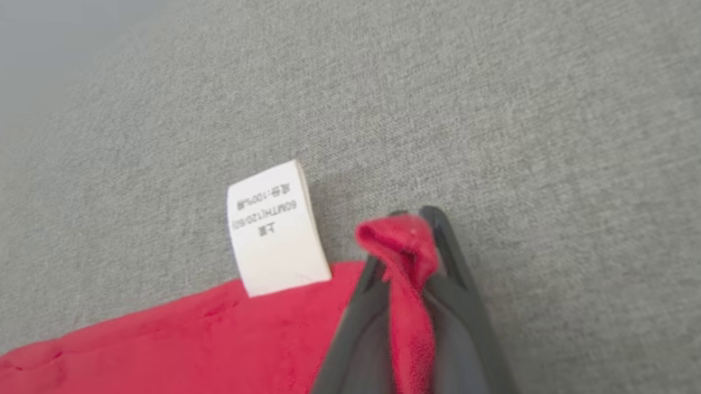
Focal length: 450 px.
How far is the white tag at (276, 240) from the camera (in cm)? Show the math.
Actual size ≈ 3.0 cm
Opposite edges: (258, 174), (289, 288)
Size in pixels = √((289 - 258)² + (288 - 174)²) = 118 px
Distance from the camera = focal length · actual size / size in pixels = 450 · 3.0 / 118 = 11.4 cm
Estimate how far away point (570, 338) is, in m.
0.084
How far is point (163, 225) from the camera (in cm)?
15.9
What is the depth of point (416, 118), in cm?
12.6
